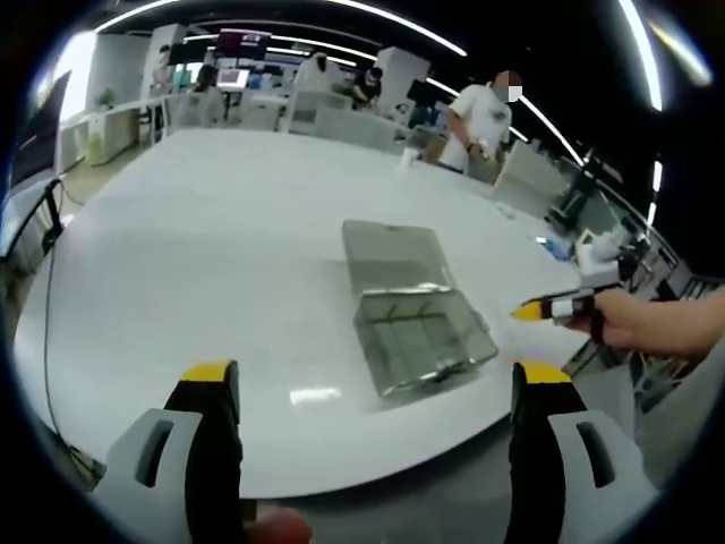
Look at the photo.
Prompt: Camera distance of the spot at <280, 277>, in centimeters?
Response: 32.0 cm or so.

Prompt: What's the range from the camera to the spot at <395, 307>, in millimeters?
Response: Depth: 313 mm.

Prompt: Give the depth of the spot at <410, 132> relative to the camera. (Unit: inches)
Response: Approximately 102.3 in.

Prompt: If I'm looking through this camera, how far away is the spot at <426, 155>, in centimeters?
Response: That's 282.3 cm.

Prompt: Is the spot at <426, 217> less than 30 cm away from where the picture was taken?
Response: Nope

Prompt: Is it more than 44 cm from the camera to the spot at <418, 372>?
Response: Nope

